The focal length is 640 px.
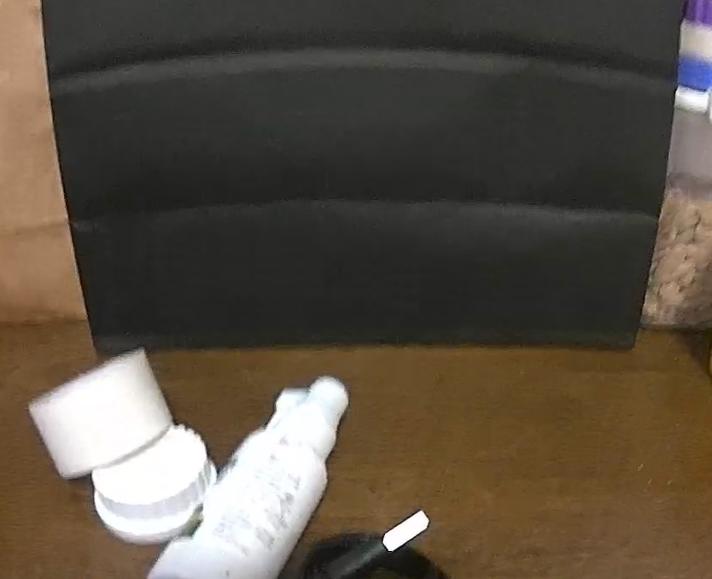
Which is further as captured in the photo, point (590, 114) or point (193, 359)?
point (193, 359)

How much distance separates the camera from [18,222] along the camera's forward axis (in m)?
0.298

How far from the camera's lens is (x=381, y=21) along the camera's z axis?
0.235 meters

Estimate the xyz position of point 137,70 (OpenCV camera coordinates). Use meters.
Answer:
(-0.085, -0.093, 0.238)

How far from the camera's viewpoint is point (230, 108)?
246mm

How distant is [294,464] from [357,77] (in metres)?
0.151

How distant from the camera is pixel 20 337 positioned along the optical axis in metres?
0.301

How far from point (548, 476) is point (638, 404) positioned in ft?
0.222

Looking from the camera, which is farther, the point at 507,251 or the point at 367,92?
the point at 507,251

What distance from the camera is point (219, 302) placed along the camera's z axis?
27.5cm

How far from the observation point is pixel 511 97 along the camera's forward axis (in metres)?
0.245

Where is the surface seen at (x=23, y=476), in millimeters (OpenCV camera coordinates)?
(-123, 63, 205)

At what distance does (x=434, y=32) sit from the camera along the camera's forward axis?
0.776 ft

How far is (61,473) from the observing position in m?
0.190

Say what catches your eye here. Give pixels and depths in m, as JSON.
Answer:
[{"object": "ridged white lid", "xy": [150, 491], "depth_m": 0.178}, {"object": "black paper bag", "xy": [362, 94], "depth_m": 0.245}, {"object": "white jar", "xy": [99, 414], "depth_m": 0.186}]

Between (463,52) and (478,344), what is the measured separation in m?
0.128

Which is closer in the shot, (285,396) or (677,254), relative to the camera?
(285,396)

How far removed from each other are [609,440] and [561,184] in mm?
107
